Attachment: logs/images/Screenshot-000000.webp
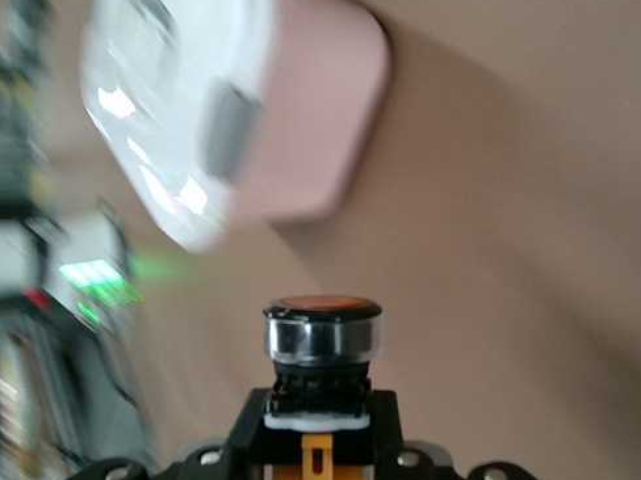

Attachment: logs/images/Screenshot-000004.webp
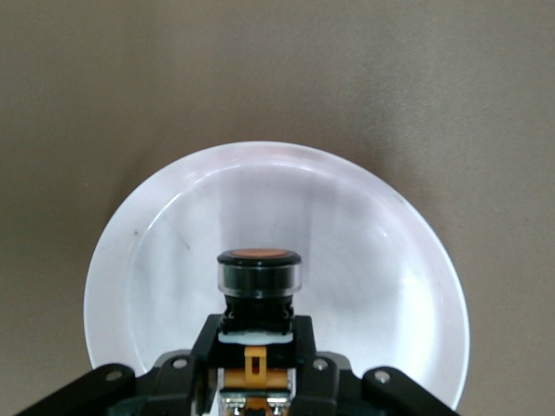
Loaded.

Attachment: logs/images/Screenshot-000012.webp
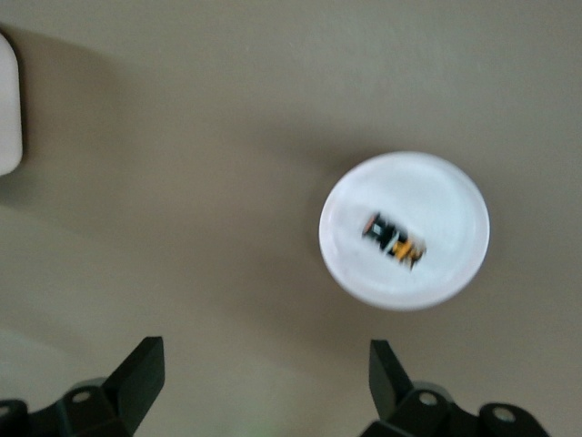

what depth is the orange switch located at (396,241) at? 38.7 centimetres
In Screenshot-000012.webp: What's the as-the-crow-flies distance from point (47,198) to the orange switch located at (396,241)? 49.1 centimetres
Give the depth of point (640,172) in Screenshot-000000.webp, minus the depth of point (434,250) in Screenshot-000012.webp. -12.5 centimetres
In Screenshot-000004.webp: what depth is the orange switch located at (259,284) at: 13.5 centimetres
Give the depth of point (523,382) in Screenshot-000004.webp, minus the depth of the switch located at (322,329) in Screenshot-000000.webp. 3.4 centimetres
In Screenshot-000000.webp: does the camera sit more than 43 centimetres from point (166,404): yes
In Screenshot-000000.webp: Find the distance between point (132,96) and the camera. 46.3 centimetres
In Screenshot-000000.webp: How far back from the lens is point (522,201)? 34.0 centimetres
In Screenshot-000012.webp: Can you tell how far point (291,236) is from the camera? 44.4 centimetres
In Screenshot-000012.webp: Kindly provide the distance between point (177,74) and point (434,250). 36.4 centimetres
